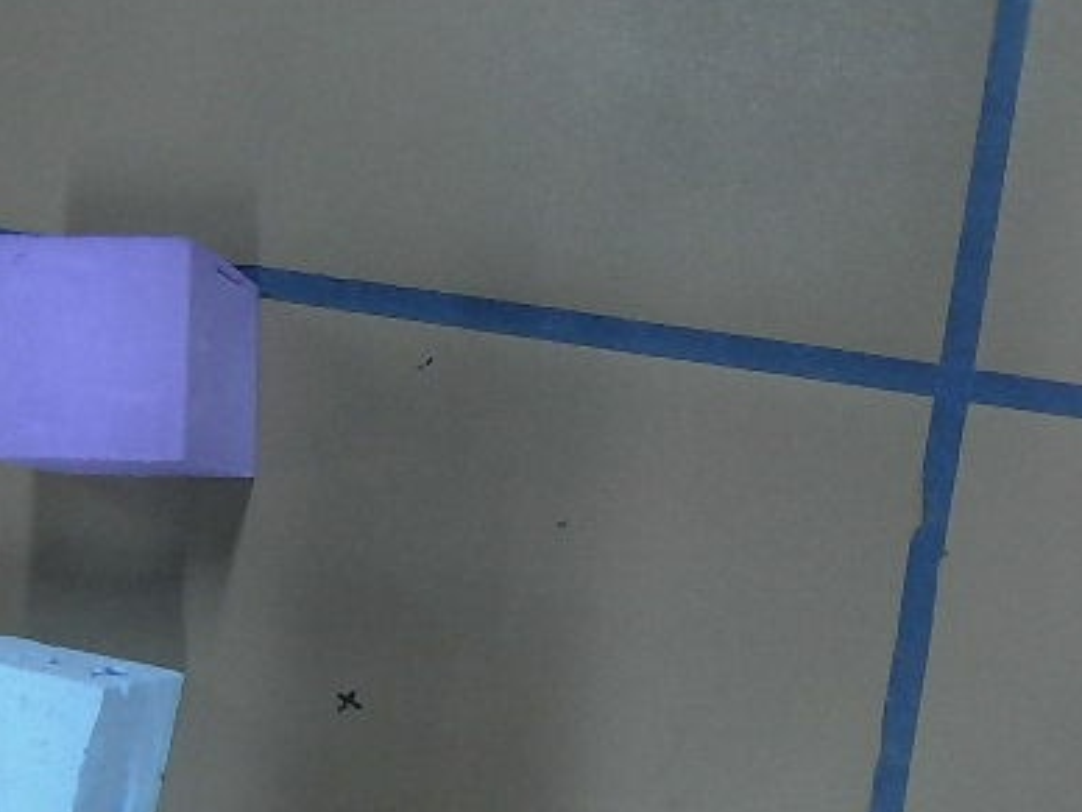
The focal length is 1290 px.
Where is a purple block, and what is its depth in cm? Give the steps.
Pixel: (112, 364)
Edge pixels: (111, 473), (117, 239)
Size in the image = sqrt((117 - 111)**2 + (473 - 239)**2) = 234 px
Physical size ~ 6.2 cm
Distance from the camera = focal length * physical size / size in the image = 1290 * 6.2 / 234 = 34.2 cm
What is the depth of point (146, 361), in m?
0.338
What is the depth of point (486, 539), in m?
0.391
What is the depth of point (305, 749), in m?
0.393
